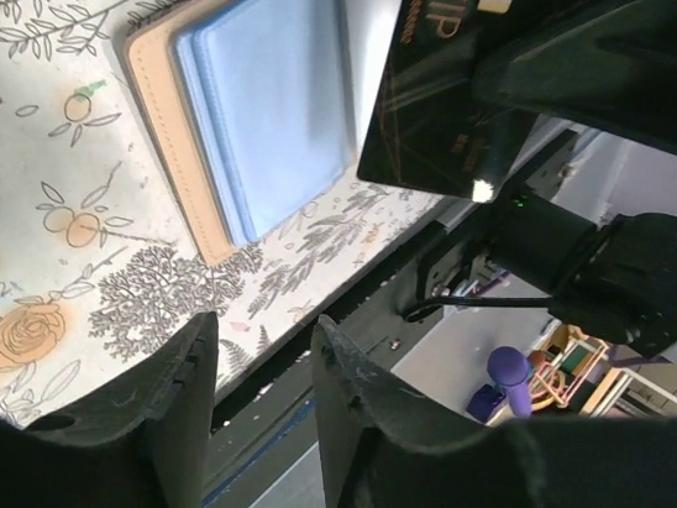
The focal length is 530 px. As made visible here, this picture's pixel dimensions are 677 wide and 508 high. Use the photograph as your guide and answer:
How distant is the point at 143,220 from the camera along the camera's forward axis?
18.5 cm

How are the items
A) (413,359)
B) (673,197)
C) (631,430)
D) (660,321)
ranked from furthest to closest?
(673,197) > (413,359) > (660,321) > (631,430)

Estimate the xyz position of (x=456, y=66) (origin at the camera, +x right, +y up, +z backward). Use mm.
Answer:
(37, 60, -176)

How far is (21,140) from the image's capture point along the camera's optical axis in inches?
5.45

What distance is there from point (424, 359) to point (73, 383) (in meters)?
0.367

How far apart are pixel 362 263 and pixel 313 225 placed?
69 millimetres

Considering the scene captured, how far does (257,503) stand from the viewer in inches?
15.69

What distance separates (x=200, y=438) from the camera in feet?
0.333

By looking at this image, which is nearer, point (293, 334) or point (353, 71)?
point (353, 71)

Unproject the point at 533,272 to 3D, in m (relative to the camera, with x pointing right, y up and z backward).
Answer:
(0.143, -0.014, -0.416)

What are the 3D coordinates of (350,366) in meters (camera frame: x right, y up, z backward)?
(0.002, -0.021, -0.102)

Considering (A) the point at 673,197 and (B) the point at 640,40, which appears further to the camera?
(A) the point at 673,197

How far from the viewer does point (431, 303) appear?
41.2 centimetres

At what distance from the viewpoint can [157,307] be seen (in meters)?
0.214

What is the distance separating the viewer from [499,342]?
2.351ft

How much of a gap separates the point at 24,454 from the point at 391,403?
5.9 centimetres

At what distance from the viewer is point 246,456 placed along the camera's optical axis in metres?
0.344

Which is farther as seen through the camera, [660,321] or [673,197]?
[673,197]

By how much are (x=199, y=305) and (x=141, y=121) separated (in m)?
0.095

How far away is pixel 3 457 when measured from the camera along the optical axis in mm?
33

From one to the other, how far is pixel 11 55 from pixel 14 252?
0.060 meters

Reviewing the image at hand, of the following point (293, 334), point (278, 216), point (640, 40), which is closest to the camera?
point (640, 40)

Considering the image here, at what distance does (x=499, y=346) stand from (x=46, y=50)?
0.684m
